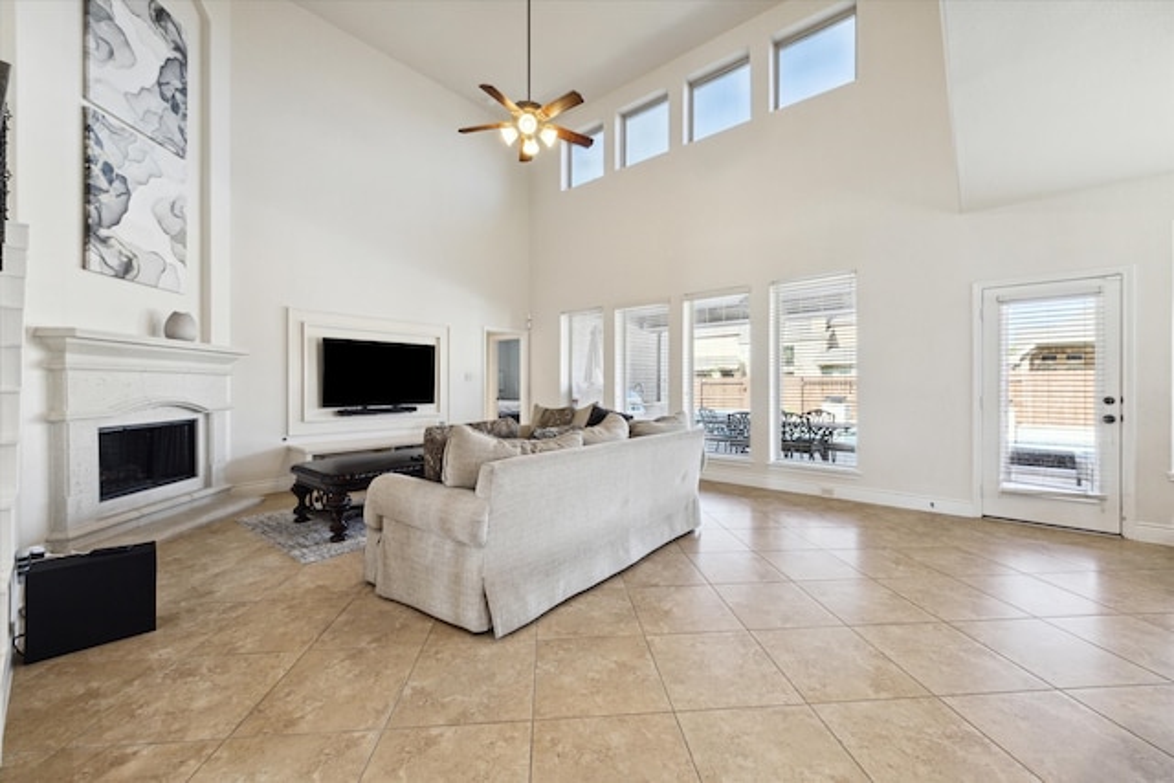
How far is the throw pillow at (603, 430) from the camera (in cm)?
296.7
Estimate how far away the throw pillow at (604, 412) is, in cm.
406.4
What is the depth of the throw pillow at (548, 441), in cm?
255.3
